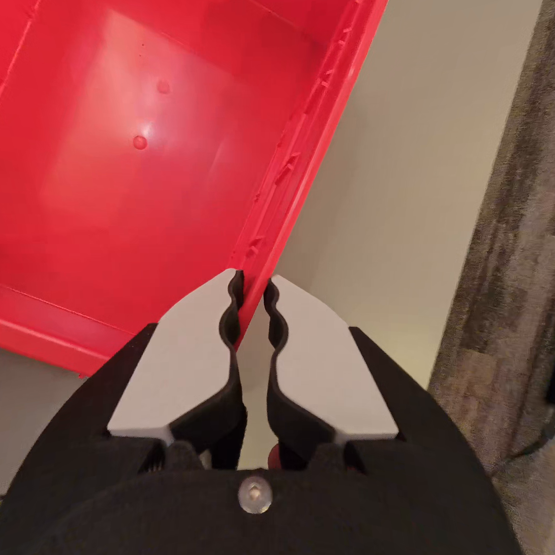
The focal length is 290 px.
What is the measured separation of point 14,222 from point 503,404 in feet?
4.870

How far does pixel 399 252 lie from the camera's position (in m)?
0.252

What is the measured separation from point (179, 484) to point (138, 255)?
0.181 meters

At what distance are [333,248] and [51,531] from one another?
22.5 centimetres

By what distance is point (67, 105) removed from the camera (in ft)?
0.621

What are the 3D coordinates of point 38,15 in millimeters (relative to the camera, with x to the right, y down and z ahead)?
(-156, -169, 186)

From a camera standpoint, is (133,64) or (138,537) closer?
(138,537)

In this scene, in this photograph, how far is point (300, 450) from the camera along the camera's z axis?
0.070m

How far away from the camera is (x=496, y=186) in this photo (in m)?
1.125

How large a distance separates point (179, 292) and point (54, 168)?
4.61 inches

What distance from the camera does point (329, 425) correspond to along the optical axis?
2.49 inches

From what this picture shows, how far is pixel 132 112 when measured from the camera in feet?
0.657

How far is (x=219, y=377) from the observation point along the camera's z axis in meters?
0.072

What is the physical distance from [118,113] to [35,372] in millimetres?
191

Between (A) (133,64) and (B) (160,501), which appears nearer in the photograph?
(B) (160,501)

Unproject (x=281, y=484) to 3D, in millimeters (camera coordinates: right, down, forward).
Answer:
(1, 37, 48)

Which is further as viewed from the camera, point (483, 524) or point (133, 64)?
point (133, 64)

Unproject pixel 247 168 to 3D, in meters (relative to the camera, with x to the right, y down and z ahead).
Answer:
(-0.024, -0.080, 0.218)

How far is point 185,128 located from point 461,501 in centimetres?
23.7

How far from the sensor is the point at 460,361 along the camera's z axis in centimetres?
108.1

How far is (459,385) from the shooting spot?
3.539 feet
